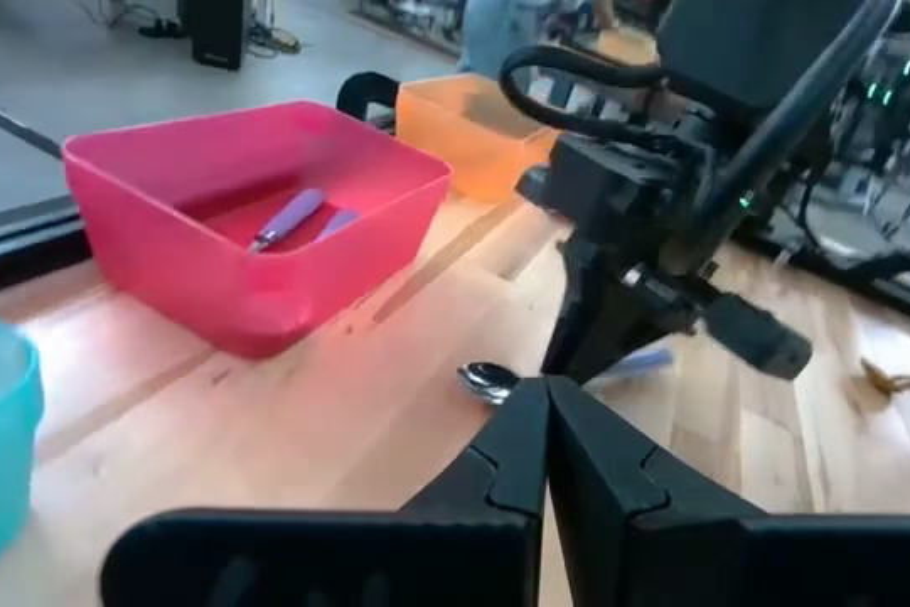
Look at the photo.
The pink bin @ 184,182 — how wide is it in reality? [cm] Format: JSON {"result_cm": 18.7}
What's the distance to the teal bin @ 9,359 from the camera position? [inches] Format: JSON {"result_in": 6.2}
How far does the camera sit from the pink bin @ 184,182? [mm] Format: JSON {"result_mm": 322}
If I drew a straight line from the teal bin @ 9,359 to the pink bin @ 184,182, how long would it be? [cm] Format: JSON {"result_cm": 19.3}
